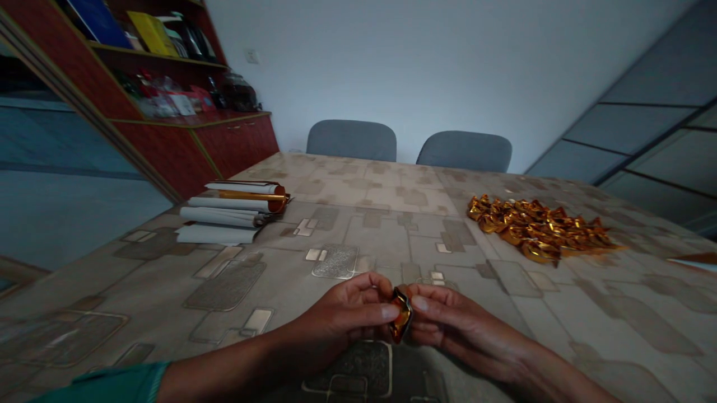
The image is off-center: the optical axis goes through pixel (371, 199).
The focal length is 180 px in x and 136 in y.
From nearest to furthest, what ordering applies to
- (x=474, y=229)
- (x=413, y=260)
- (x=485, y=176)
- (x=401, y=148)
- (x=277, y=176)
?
(x=413, y=260) < (x=474, y=229) < (x=277, y=176) < (x=485, y=176) < (x=401, y=148)

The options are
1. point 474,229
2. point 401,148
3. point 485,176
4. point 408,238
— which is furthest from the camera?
point 401,148

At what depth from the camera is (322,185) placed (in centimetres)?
52.5

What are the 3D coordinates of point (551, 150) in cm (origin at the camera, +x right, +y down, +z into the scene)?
(159.6, -58.0, 156.7)

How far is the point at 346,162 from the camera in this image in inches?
27.35

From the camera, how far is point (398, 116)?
1529 millimetres

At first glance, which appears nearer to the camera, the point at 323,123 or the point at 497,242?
the point at 497,242

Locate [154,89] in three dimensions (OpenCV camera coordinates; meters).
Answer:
(-1.177, -0.790, 0.952)

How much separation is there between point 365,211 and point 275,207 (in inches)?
7.87

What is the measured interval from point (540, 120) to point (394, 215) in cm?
190.7

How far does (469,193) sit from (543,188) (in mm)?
337

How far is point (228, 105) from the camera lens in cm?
136.8

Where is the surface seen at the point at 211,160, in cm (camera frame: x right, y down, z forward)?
(-95.4, -30.5, 104.5)

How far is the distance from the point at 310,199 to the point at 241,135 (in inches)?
49.21

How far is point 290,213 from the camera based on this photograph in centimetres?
40.0

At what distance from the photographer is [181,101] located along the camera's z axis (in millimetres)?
1002

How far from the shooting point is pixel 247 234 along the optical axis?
1.056ft

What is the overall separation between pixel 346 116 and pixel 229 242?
1747 millimetres

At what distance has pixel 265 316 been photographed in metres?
0.219

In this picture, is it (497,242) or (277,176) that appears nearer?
(497,242)

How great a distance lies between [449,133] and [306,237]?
77.7 cm

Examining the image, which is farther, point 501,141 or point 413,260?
point 501,141

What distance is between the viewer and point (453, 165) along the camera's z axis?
771mm
